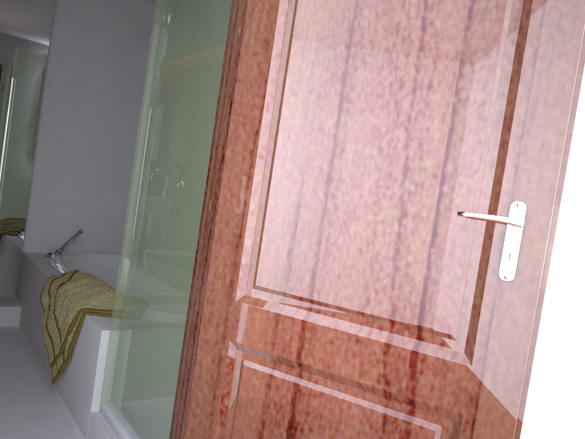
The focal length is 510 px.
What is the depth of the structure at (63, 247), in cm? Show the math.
Edge pixels: (47, 257), (82, 231)
Real size ≈ 28.8 cm
Apparent size = sqrt((82 - 47)^2 + (257 - 231)^2) = 44 px
Depth = focal length * real size / apparent size = 510 * 28.8 / 44 = 333.8 cm
